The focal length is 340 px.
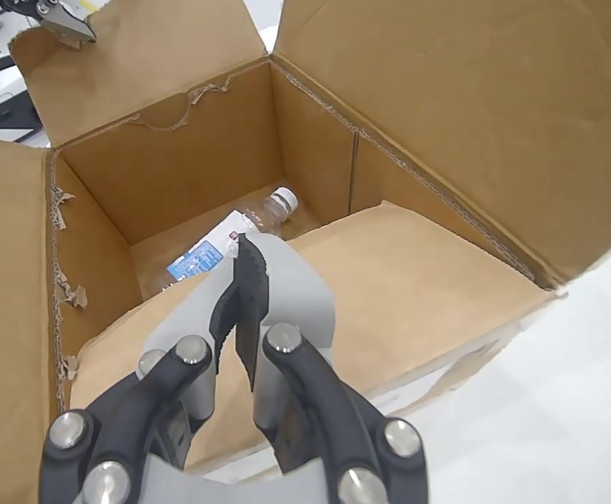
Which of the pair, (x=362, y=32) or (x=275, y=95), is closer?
(x=362, y=32)

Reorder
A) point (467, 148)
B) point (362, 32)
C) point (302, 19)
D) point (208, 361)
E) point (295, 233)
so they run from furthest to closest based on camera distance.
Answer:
point (295, 233) > point (302, 19) > point (362, 32) > point (467, 148) > point (208, 361)

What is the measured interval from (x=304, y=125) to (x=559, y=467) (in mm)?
343

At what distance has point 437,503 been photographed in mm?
250

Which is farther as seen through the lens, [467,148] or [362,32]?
[362,32]

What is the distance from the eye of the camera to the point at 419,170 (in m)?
0.23

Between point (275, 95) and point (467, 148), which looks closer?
point (467, 148)

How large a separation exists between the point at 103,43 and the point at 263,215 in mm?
239

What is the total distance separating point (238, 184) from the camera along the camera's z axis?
41.5cm

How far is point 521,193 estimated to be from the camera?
0.18m

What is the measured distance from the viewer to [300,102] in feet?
1.04

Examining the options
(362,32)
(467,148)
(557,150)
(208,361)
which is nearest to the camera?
(208,361)

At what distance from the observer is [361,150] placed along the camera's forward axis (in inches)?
10.55

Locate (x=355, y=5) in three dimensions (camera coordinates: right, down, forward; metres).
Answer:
(0.034, -0.171, 0.244)

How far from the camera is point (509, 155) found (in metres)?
0.18

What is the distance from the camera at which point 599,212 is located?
0.15 m

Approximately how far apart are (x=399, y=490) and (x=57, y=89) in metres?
0.39

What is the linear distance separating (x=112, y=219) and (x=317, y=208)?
0.24m

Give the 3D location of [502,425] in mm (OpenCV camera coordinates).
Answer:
(151, 135, 279)

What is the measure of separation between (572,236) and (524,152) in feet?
0.15

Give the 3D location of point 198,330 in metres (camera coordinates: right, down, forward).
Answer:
(-0.030, 0.022, 0.090)

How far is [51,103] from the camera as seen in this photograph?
0.28 meters
